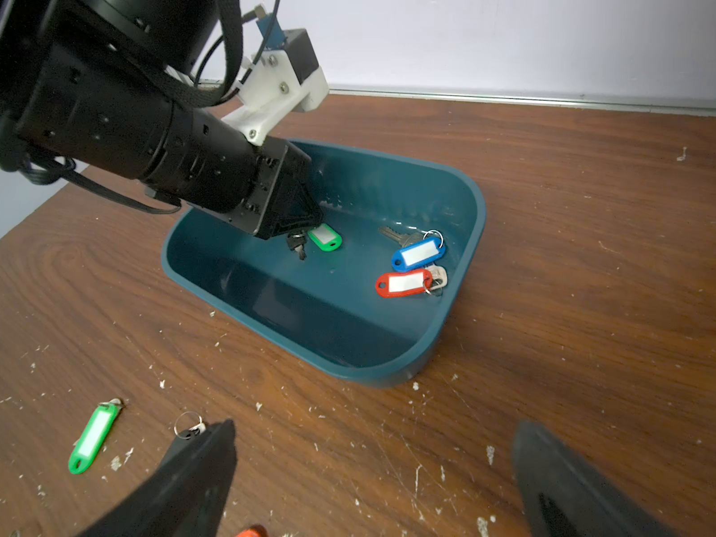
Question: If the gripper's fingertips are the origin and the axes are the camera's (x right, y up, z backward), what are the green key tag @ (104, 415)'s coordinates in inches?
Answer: -8.7, -2.6, -6.4

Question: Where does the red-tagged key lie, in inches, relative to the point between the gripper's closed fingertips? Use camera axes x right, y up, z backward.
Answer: 1.2, 1.5, -6.4

